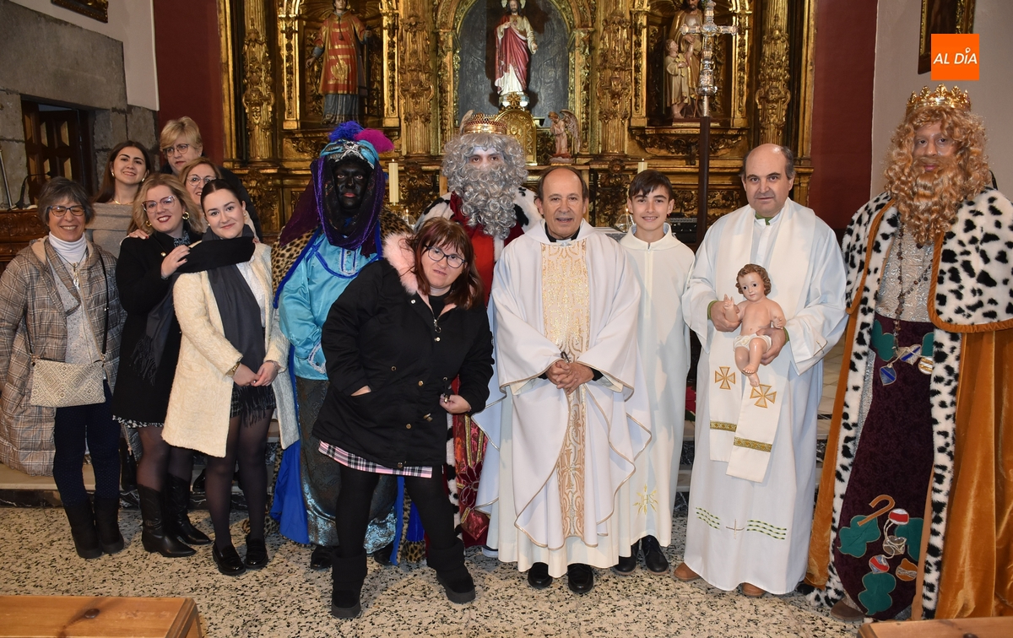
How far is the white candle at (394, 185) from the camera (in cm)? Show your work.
Endpoints: (393, 161), (394, 204)
Actual span ≈ 30.3 cm
Span in pixels = √((394 - 393)² + (204 - 161)²) = 43 px
Focal length ≈ 690 px
Distance = focal length × actual span / span in pixels = 690 × 30.3 / 43 = 486.2 cm
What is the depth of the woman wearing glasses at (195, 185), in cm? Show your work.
Endpoints: (215, 165), (192, 200)
Actual span ≈ 22.2 cm
Span in pixels = √((215 - 192)² + (200 - 165)²) = 42 px
Distance = focal length × actual span / span in pixels = 690 × 22.2 / 42 = 364.7 cm
